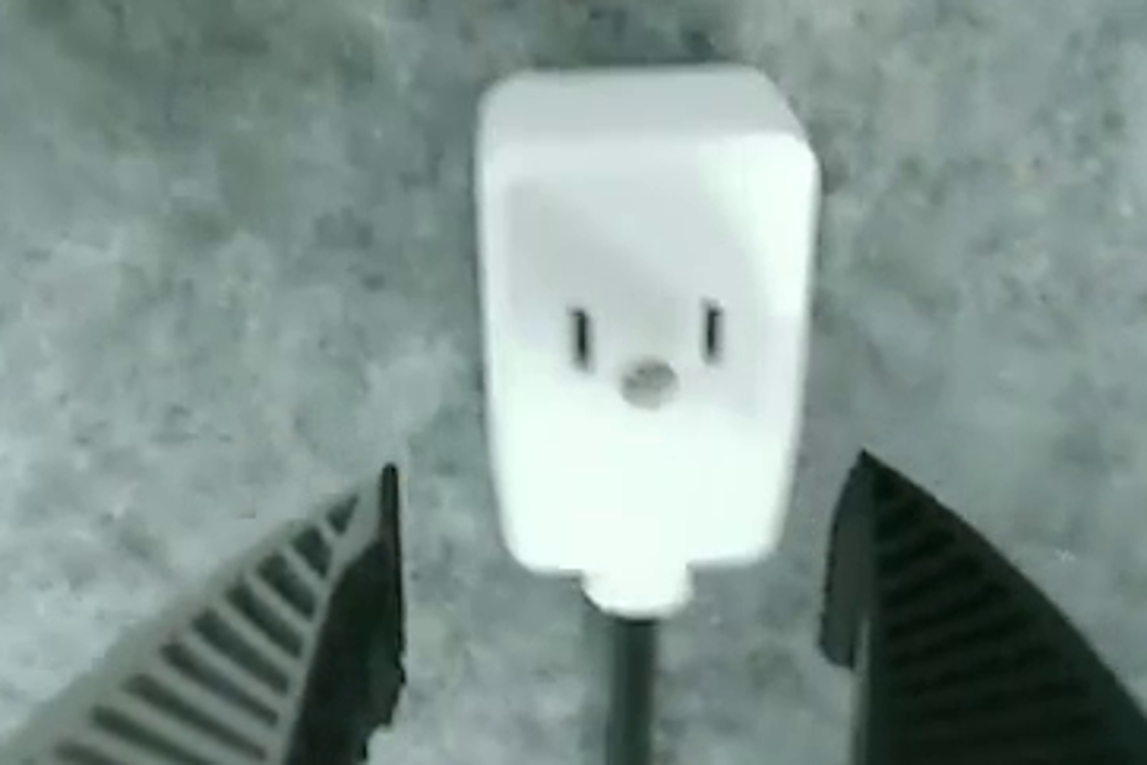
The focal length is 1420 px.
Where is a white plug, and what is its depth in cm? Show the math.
Pixel: (646, 200)
Opposite edges: (485, 341), (807, 341)
Size in pixels = 807 − 485 = 322 px
Physical size ≈ 3.2 cm
Depth = focal length × physical size ÷ size in pixels = 1420 × 3.2 ÷ 322 = 14.1 cm
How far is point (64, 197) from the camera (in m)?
0.152
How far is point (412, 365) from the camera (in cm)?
16.1
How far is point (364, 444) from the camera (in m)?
0.165
